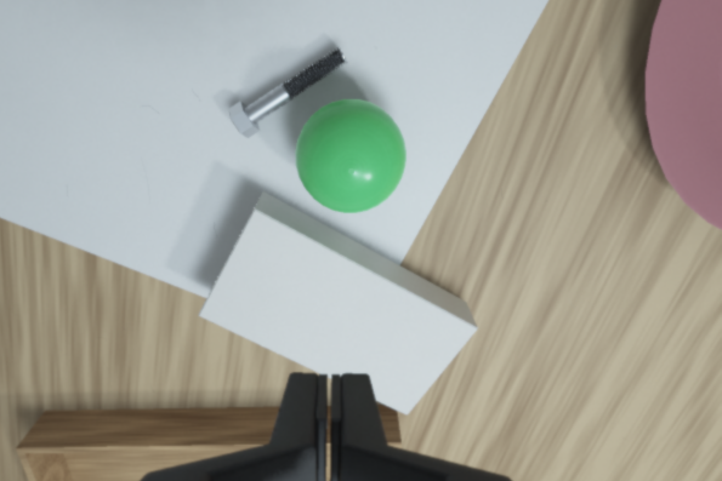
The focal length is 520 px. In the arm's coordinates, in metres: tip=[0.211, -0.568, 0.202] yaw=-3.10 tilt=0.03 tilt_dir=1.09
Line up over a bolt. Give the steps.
Bolt: at (283, 93)
Going straight down, the gripper lands at: (337, 199)
Offset right in the picture ~ -0.029 m
Offset up in the picture ~ 0.044 m
Picture right, in the arm's axes = (cos(yaw), sin(yaw)) = (cos(-3.10), sin(-3.10)) = (-0.999, -0.042)
Picture up, in the arm's axes = (-sin(yaw), cos(yaw)) = (0.042, -0.999)
Move = offset right * picture right + offset up * picture up = -0.029 * (-0.999, -0.042) + 0.044 * (0.042, -0.999) = (0.031, -0.043) m
Goal = tip + move = (0.211, -0.568) + (0.031, -0.043) = (0.242, -0.611) m
Distance to move = sqrt(0.031**2 + (-0.043)**2) = 0.053 m
Lined up to begin with (within 0.02 m)? 0.053 >= 0.02, so no
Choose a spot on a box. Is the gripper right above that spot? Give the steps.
Box: at (336, 305)
Going straight down, the gripper lands at: (337, 199)
Offset right in the picture ~ 0.000 m
Offset up in the picture ~ -0.068 m
Picture right, in the arm's axes = (cos(yaw), sin(yaw)) = (cos(-3.10), sin(-3.10)) = (-0.999, -0.042)
Picture up, in the arm's axes = (-sin(yaw), cos(yaw)) = (0.042, -0.999)
Move = offset right * picture right + offset up * picture up = 0.000 * (-0.999, -0.042) + (-0.068) * (0.042, -0.999) = (-0.003, 0.068) m
Goal = tip + move = (0.211, -0.568) + (-0.003, 0.068) = (0.208, -0.500) m
Distance to move = sqrt((-0.003)**2 + 0.068**2) = 0.068 m
Lined up (within 0.02 m)? 0.068 >= 0.02, so no
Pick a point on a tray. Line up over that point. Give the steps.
Tray: at (111, 476)
Going straight down, the gripper lands at: (337, 199)
Offset right in the picture ~ -0.174 m
Offset up in the picture ~ -0.240 m
Picture right, in the arm's axes = (cos(yaw), sin(yaw)) = (cos(-3.10), sin(-3.10)) = (-0.999, -0.042)
Picture up, in the arm's axes = (-sin(yaw), cos(yaw)) = (0.042, -0.999)
Move = offset right * picture right + offset up * picture up = -0.174 * (-0.999, -0.042) + (-0.240) * (0.042, -0.999) = (0.164, 0.247) m
Goal = tip + move = (0.211, -0.568) + (0.164, 0.247) = (0.375, -0.321) m
Distance to move = sqrt(0.164**2 + 0.247**2) = 0.296 m
Lined up to begin with (within 0.02 m)? 0.296 >= 0.02, so no
